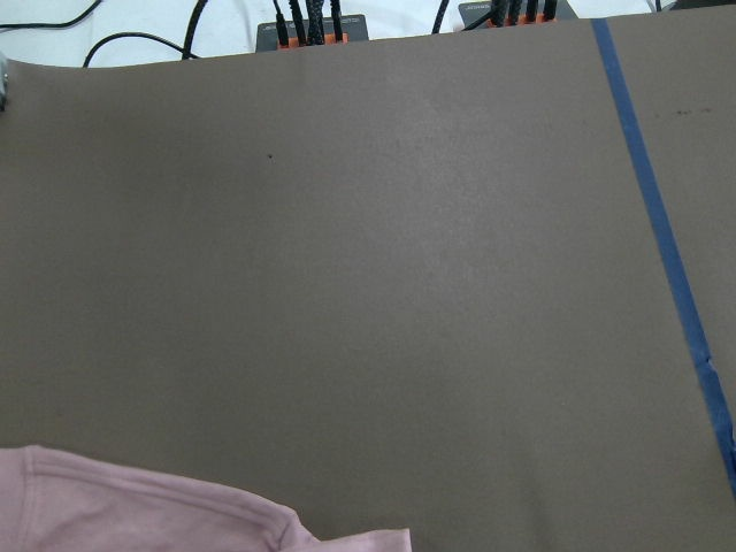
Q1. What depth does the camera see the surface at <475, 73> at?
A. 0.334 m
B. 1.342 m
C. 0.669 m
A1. A

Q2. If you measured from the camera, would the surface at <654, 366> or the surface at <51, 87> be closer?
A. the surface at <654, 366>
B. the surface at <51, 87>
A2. A

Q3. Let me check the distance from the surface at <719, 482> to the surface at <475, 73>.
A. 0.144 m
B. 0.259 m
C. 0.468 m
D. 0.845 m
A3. B

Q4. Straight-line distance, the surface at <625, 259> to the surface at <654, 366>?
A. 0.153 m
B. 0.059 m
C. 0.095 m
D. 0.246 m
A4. B

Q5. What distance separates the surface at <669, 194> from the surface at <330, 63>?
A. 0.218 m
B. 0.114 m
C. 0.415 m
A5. A

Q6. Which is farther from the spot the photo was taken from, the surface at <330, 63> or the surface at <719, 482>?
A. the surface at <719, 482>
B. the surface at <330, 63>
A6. B

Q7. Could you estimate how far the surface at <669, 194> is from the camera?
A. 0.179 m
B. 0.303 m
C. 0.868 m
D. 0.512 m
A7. B

